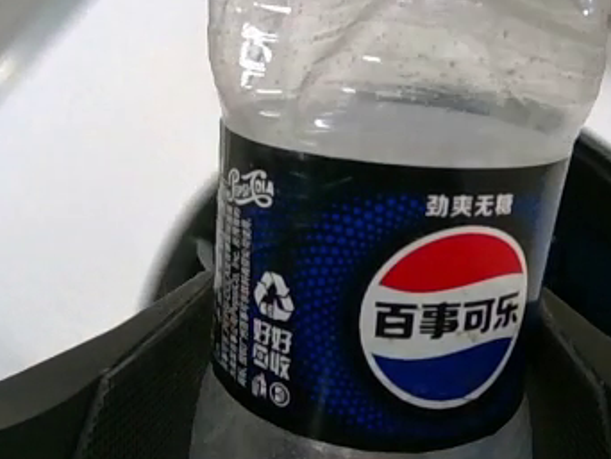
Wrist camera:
How far from the camera would you say pixel (431, 102) is? I need it in millimeters.

108

For pixel (125, 8) and pixel (372, 438), how much farther from the camera is the first? I need it in millimeters.

615

what is distance of pixel (367, 2) to the camera
I need it in millimeters.

113

What is the true 3D distance from pixel (367, 2) to pixel (372, 438)? I need it in millimeters.

72

Where along the depth axis is pixel (175, 422), counting from the camera? I need it in millimeters.

119

What depth would a depth sensor at the camera report for pixel (463, 420)? I need it in millimeters.

118

For this image, determine the depth of pixel (254, 59). I need it in millimeters.

118

